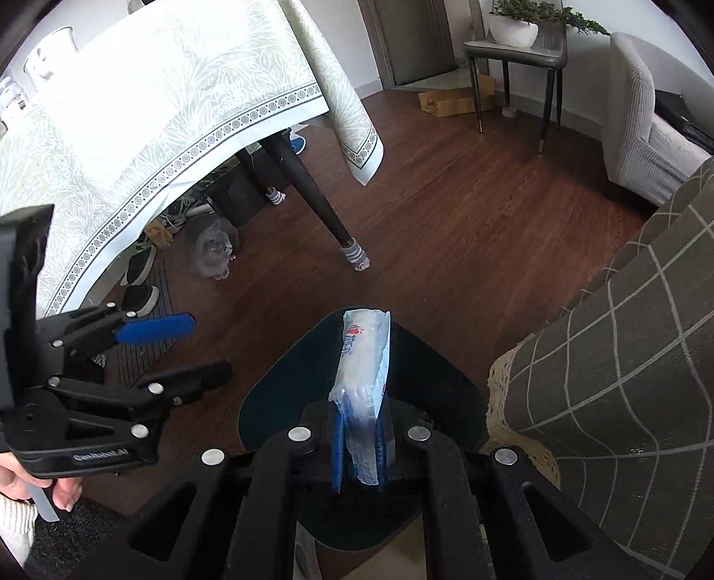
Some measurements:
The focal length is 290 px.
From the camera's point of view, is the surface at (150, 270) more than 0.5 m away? yes
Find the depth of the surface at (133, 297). 0.909 m from the camera.
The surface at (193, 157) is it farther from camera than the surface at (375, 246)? no
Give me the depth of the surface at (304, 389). Close to 0.370 m.
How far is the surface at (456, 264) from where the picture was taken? 0.675 m from the camera.
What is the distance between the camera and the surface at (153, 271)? Its depth is about 1.081 m.
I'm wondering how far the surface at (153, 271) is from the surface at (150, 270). Around 0.043 m.
